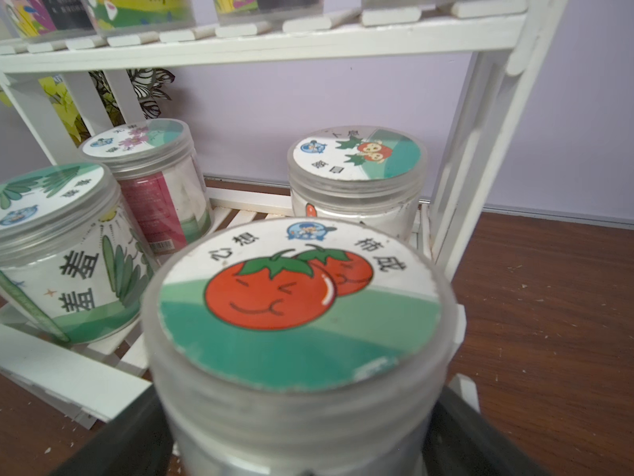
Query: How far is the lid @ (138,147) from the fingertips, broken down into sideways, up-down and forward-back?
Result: 4.8 in left, 2.2 in up, 6.0 in forward
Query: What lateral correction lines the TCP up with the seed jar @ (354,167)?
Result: 1.4 in right
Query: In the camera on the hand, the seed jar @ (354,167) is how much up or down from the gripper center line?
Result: 2.0 in up
